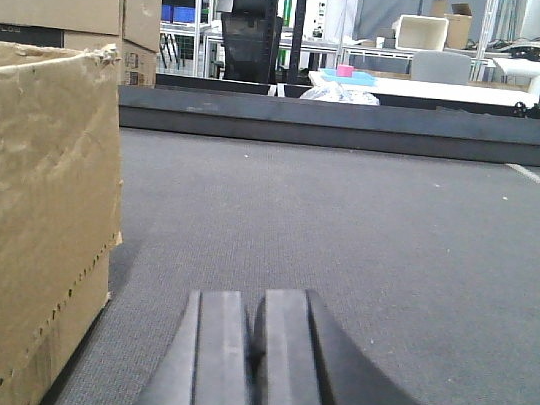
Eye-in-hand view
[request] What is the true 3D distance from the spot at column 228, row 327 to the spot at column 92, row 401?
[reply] Approximately 24.0 centimetres.
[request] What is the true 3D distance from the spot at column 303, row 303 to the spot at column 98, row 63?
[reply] Approximately 26.4 centimetres.
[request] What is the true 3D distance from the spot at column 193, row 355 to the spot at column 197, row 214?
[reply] Approximately 50.7 centimetres.
